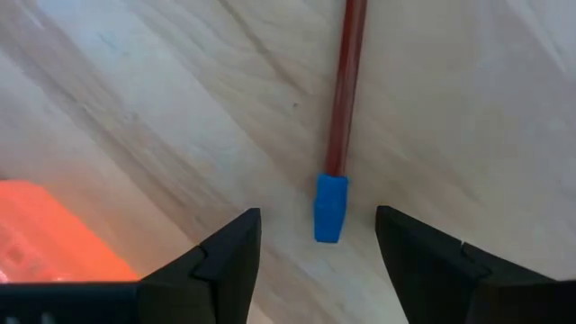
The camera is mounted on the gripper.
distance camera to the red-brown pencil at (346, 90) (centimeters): 10.3
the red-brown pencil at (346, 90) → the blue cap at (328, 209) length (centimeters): 4.3
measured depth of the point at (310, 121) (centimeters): 10.6
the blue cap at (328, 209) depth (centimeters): 10.8
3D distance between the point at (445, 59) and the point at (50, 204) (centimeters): 15.9
